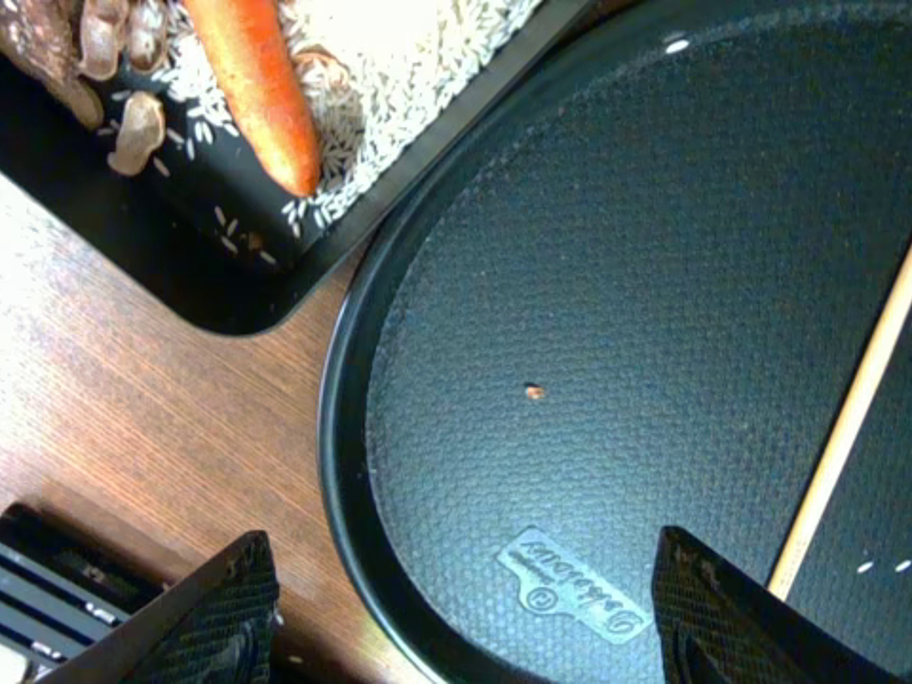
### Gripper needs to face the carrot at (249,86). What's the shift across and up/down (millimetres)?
65 left; 60 up

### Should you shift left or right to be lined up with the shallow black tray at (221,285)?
left

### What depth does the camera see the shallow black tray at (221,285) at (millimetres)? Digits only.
219

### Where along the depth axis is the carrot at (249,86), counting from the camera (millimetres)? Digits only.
184

